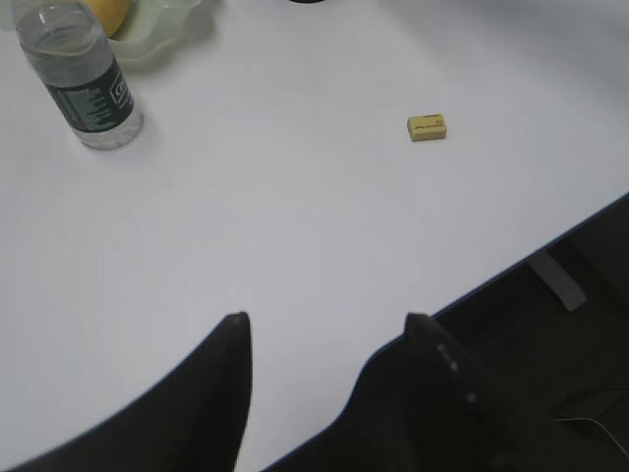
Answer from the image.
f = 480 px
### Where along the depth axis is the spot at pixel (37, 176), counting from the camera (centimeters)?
42.2 cm

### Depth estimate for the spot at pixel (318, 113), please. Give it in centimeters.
46.4 cm

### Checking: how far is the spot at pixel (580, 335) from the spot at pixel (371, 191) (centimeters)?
84.9 cm

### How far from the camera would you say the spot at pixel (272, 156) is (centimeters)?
43.5 cm

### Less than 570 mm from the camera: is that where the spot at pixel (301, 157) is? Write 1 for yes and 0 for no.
1

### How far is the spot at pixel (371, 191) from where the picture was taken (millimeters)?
414 mm

